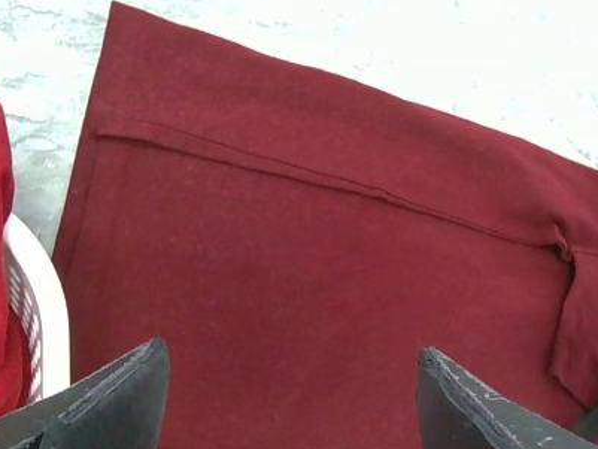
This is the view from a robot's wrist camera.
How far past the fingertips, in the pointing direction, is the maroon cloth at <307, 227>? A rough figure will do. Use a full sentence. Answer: The gripper's remaining advance to be level with the maroon cloth at <307, 227> is 0.19 metres.
